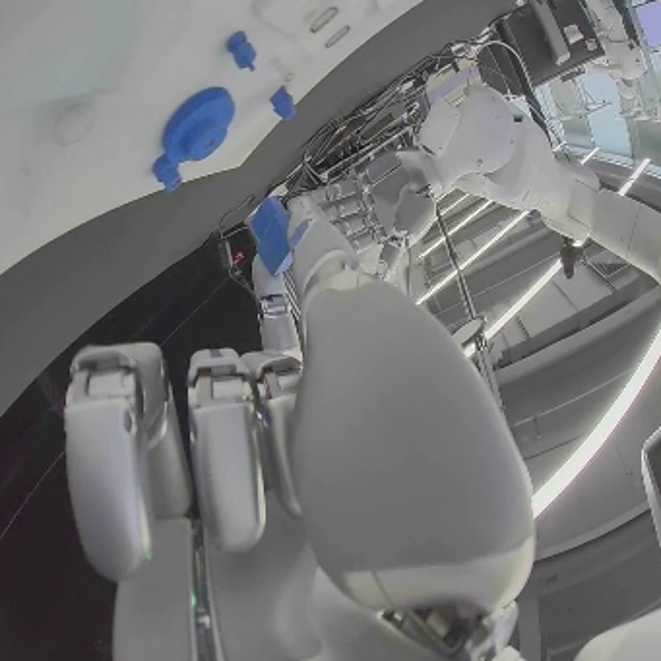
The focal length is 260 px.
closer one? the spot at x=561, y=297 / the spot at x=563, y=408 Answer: The spot at x=563, y=408
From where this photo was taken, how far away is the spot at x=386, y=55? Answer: Around 29.7cm
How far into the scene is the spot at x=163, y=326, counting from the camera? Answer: Around 73.2cm
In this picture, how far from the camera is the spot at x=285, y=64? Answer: Around 17.3cm
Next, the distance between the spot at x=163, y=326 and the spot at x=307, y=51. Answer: Around 77.8cm
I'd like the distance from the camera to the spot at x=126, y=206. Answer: Around 19.1cm
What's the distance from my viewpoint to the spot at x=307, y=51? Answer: Around 17.0cm
